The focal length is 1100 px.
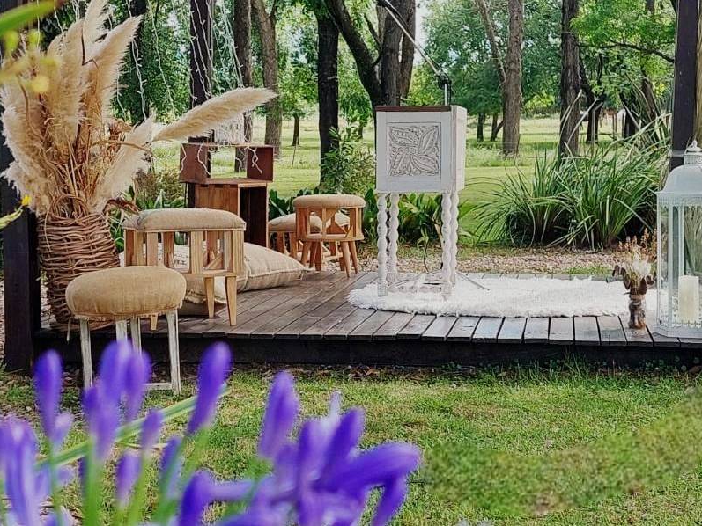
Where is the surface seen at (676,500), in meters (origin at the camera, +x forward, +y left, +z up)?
(2.74, -0.81, -0.59)

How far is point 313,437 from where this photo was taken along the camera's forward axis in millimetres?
225

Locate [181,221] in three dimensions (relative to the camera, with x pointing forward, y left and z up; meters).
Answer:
(4.11, 0.63, 0.16)

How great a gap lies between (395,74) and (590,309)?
5.53 m

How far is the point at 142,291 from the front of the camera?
3538mm

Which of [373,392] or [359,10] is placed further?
[359,10]

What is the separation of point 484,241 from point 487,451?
16.6ft

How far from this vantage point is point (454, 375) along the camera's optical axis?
3.99 metres

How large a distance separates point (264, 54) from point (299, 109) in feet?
14.1

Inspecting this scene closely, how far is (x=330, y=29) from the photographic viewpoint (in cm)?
1029

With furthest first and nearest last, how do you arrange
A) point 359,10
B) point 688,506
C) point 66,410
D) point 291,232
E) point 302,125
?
point 302,125, point 359,10, point 291,232, point 66,410, point 688,506

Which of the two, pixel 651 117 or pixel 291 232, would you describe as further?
pixel 651 117

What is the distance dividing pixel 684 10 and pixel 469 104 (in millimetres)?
14726

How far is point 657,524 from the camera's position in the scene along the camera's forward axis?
257cm

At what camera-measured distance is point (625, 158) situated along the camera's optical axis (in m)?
7.47

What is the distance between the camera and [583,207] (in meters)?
7.38

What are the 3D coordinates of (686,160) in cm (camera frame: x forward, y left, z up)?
(389, -119, 36)

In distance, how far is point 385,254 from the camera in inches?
189

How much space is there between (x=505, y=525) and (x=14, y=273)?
2.12m

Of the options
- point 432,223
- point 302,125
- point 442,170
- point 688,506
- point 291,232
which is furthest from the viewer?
point 302,125

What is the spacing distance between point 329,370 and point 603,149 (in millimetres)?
4230

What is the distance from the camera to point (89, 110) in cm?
372

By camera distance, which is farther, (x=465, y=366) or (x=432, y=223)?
(x=432, y=223)
